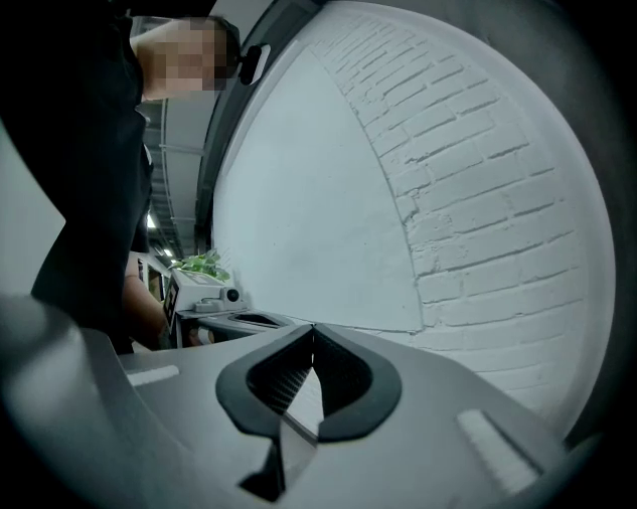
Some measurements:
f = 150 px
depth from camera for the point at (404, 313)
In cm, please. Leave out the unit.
33.3

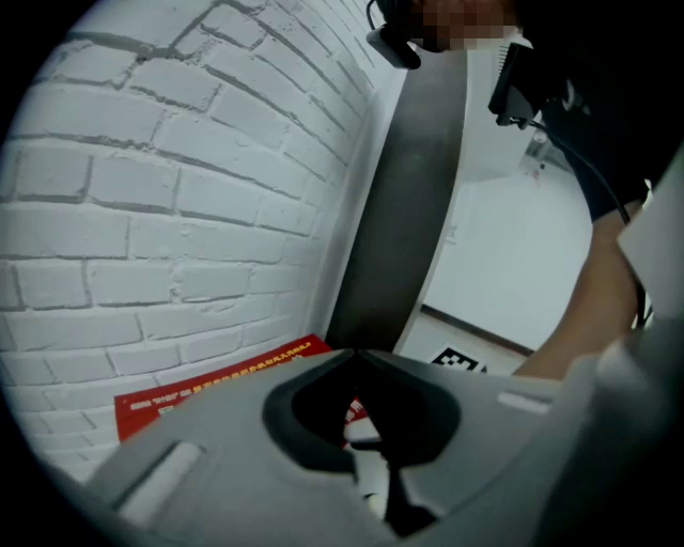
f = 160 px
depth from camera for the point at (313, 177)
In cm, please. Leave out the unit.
28.6

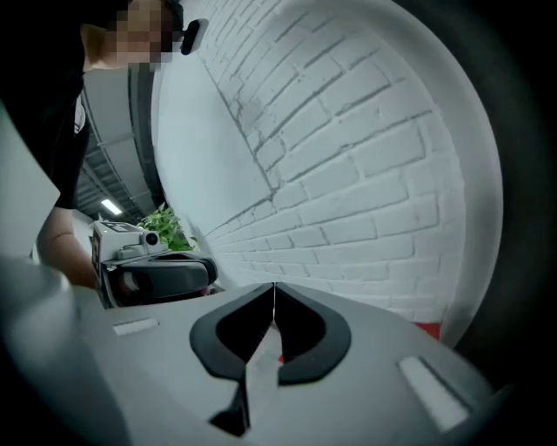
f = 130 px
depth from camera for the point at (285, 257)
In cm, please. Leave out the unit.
46.3

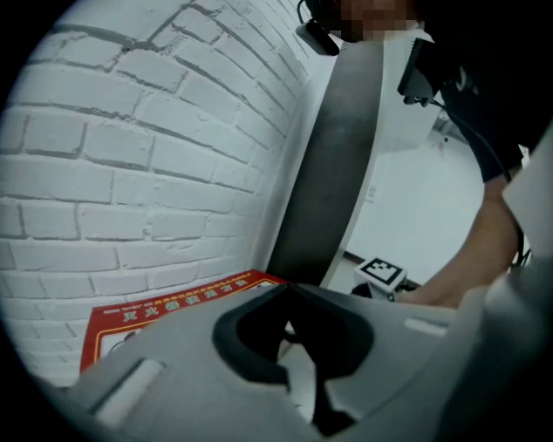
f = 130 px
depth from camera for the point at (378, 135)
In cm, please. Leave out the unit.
31.5

